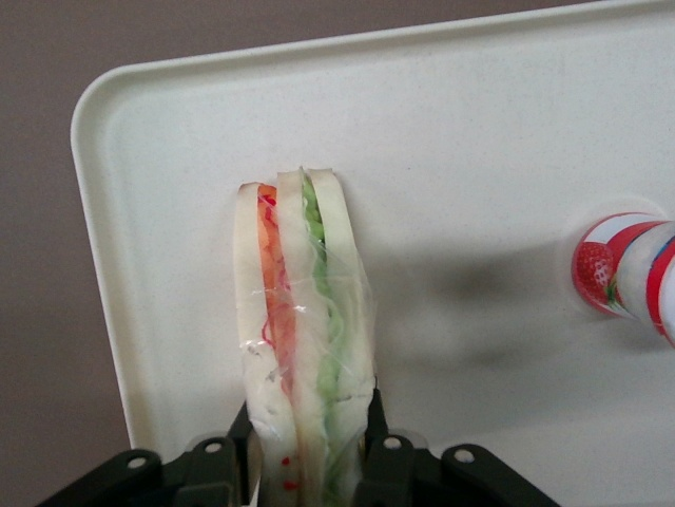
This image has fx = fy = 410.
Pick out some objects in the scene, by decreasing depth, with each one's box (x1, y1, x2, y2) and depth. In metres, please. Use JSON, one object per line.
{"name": "white tray", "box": [72, 1, 675, 506], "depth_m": 0.194}
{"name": "red and white bottle", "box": [572, 212, 675, 348], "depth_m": 0.162}

